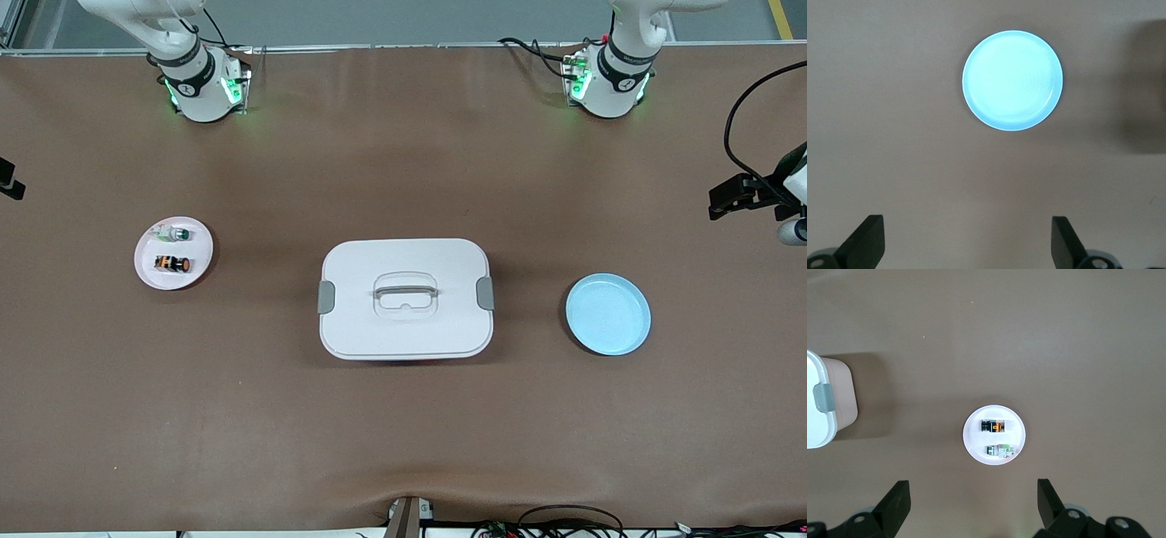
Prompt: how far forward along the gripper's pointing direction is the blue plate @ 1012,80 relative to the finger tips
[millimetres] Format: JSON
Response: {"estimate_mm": 387}

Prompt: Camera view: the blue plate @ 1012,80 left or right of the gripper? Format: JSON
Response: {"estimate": "right"}

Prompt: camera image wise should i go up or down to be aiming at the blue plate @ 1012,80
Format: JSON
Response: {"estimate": "up"}

